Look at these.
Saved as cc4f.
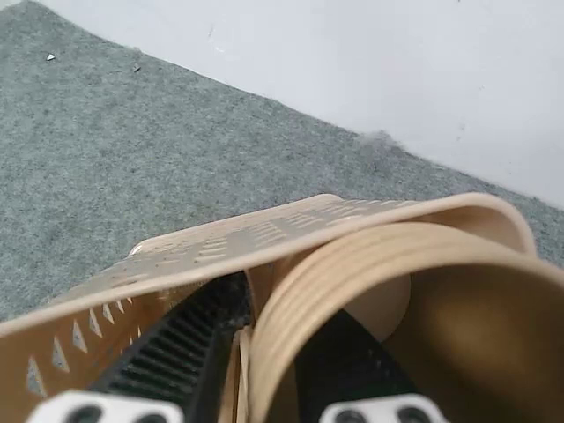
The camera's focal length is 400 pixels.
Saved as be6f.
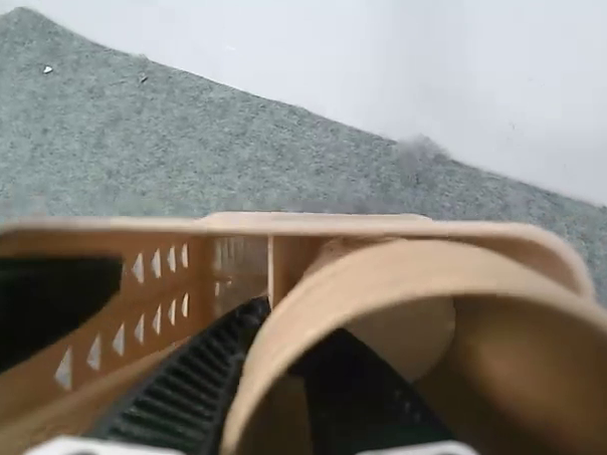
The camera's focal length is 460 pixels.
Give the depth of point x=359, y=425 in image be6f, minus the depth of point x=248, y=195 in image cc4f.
-23.3 centimetres
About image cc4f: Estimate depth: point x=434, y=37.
Roughly 26.5 centimetres
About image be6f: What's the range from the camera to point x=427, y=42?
Roughly 28.2 centimetres
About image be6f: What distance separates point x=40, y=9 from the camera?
Roughly 40.7 centimetres
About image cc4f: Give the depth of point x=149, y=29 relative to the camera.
Roughly 38.0 centimetres
